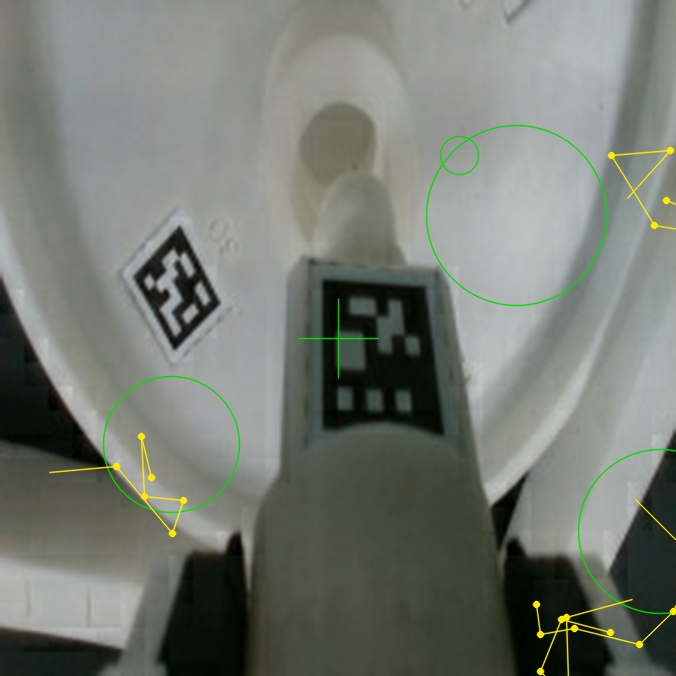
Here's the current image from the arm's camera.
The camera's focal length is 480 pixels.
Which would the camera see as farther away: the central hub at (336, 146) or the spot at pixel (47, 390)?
spot at pixel (47, 390)
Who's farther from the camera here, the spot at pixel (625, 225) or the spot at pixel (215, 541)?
spot at pixel (215, 541)
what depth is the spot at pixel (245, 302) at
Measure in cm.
16.3
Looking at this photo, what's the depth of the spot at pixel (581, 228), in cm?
16.0
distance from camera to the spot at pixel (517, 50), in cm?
14.0
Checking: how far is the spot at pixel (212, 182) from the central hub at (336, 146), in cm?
3.9
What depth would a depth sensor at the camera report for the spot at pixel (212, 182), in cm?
14.8
